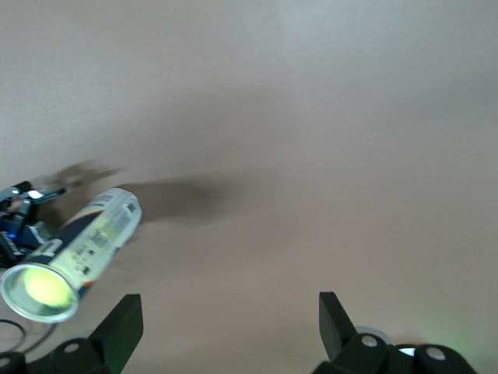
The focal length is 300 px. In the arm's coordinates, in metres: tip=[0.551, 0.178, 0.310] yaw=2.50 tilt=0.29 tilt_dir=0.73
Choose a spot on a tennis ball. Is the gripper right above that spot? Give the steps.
Tennis ball: pixel (43, 284)
Spot straight below the gripper: (253, 147)
Gap right in the picture: about -0.210 m
Gap up in the picture: about -0.092 m
Picture right, in the arm's axes = (cos(yaw), sin(yaw)) = (cos(2.50), sin(2.50)) = (-0.801, 0.598)
Picture up, in the arm's axes = (-sin(yaw), cos(yaw)) = (-0.598, -0.801)
Move = gap right * picture right + gap up * picture up = -0.210 * (-0.801, 0.598) + (-0.092) * (-0.598, -0.801) = (0.223, -0.052) m
Goal = tip + move = (0.551, 0.178) + (0.223, -0.052) = (0.774, 0.126) m
Distance to move = sqrt(0.223^2 + (-0.052)^2) = 0.229 m
Lined up (within 0.02 m)? 0.229 >= 0.02, so no
